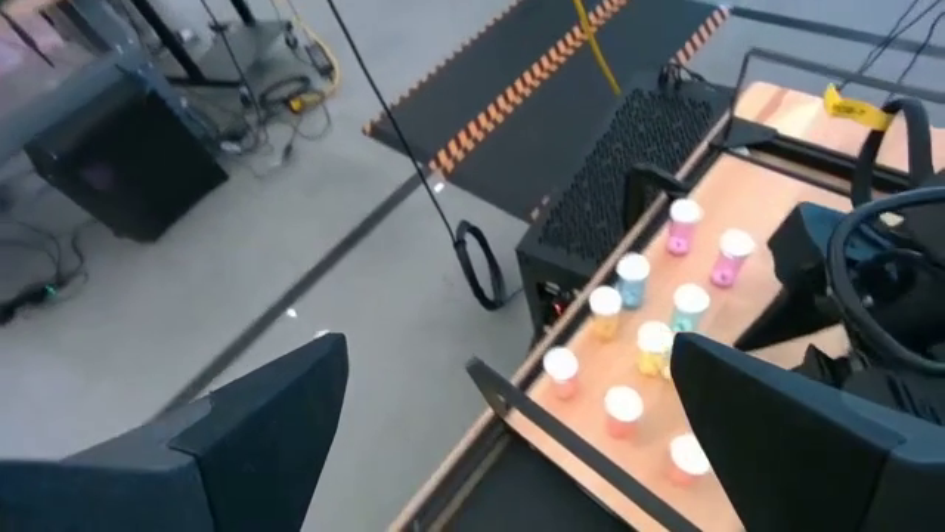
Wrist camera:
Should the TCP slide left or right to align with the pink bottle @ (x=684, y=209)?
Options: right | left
right
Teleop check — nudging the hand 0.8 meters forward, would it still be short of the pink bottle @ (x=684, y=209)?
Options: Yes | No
No
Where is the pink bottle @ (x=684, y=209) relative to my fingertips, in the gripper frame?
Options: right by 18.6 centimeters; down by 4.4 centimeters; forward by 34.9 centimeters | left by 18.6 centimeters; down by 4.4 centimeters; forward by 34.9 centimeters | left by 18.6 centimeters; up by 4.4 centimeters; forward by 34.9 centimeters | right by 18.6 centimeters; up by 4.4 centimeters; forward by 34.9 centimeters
right by 18.6 centimeters; down by 4.4 centimeters; forward by 34.9 centimeters
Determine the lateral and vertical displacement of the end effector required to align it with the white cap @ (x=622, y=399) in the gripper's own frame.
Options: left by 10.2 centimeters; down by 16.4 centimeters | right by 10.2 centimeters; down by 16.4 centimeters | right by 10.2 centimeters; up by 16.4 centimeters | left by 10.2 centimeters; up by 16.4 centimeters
right by 10.2 centimeters; down by 16.4 centimeters
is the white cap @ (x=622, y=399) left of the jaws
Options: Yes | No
No
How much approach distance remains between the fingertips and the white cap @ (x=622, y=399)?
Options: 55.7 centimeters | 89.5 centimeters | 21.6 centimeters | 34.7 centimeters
21.6 centimeters
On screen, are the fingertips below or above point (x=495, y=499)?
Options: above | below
above
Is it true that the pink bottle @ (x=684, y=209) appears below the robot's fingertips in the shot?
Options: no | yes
no
